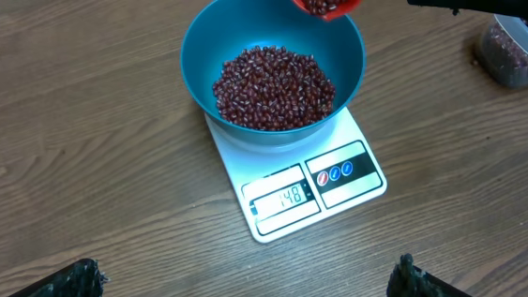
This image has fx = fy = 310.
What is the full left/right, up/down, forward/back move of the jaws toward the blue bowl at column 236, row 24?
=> 1.4 centimetres left / 6.8 centimetres up / 29.2 centimetres forward
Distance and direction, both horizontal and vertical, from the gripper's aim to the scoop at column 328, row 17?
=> 5.8 centimetres right / 7.5 centimetres up
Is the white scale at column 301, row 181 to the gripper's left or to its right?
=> right
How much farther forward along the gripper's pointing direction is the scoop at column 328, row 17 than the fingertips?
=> 17.8 centimetres
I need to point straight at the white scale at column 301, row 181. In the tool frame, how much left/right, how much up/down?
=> 5.4 centimetres right / 8.0 centimetres down
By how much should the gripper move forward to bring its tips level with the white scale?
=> 21.1 centimetres
